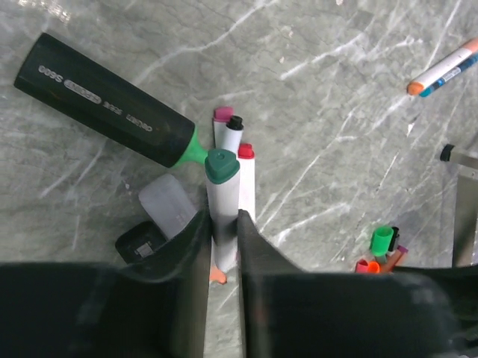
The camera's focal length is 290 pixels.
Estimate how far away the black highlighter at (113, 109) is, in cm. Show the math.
Real span ≈ 2.5 cm
Opposite edges: (101, 133), (129, 83)
Span in the image = √((129 - 101)² + (133 - 83)²) = 57 px
Distance from the camera = focal length × real span / span in the image = 290 × 2.5 / 57 = 12.7 cm
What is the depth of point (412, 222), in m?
0.413
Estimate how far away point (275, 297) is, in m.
0.043
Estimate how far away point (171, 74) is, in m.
0.148
